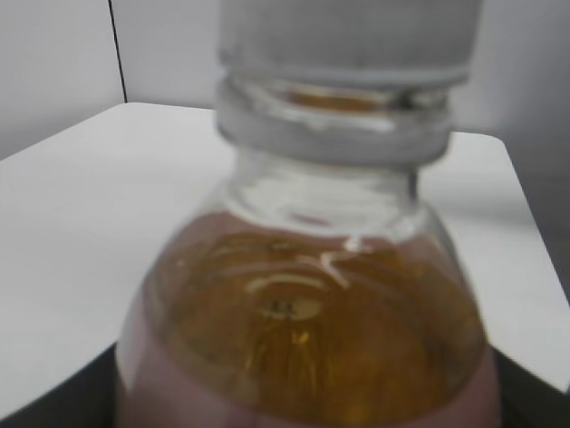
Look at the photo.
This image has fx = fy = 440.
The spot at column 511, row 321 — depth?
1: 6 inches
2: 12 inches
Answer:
2
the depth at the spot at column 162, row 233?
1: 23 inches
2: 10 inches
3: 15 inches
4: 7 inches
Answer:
3
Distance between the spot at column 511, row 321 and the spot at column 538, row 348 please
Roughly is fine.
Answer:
1 inch
